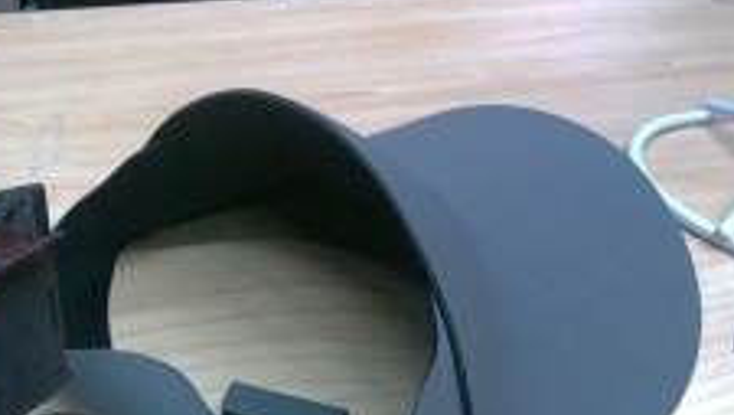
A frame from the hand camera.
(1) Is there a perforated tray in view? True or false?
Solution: False
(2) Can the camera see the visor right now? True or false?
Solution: True
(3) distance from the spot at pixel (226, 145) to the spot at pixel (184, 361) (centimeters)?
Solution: 6.5 centimetres
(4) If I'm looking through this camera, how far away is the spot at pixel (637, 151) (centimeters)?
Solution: 29.7 centimetres
